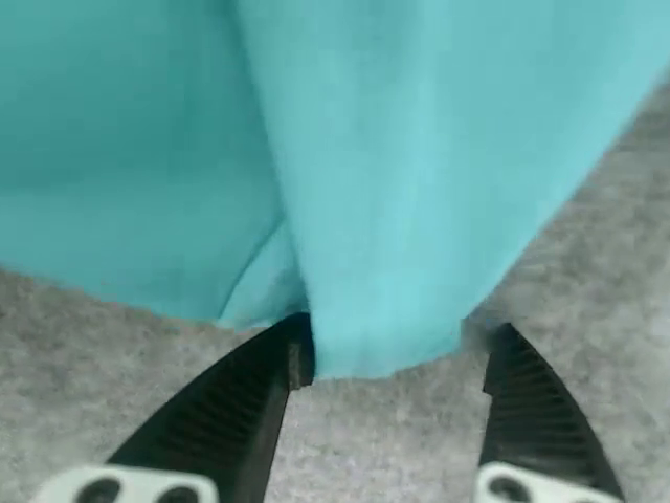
1. Please identify which of the point at x=84, y=346 and the point at x=231, y=430 is nearest the camera.
A. the point at x=84, y=346
B. the point at x=231, y=430
B. the point at x=231, y=430
2. What's the z-distance of the point at x=404, y=445 from the camera?
A. 0.224 meters
B. 0.143 meters
B. 0.143 meters
3. distance from the point at x=57, y=92 to the point at x=194, y=465?
A. 0.055 meters
B. 0.079 meters
B. 0.079 meters
